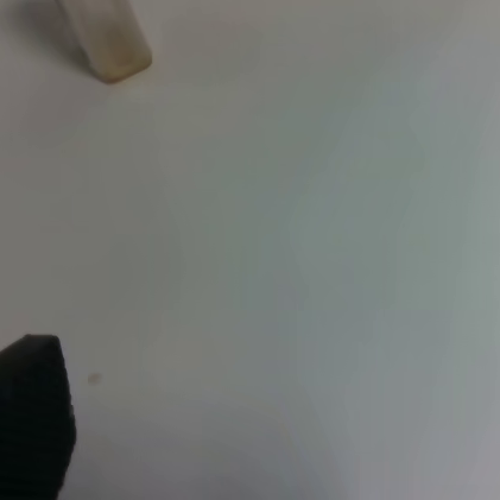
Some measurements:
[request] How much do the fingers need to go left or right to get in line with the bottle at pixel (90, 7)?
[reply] The lateral move that lines the hand up with the bottle at pixel (90, 7) is 17.0 cm left.
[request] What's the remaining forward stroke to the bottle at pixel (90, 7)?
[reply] Moving straight along its axis, the tool tip reaches the level of the bottle at pixel (90, 7) after 38.2 cm.
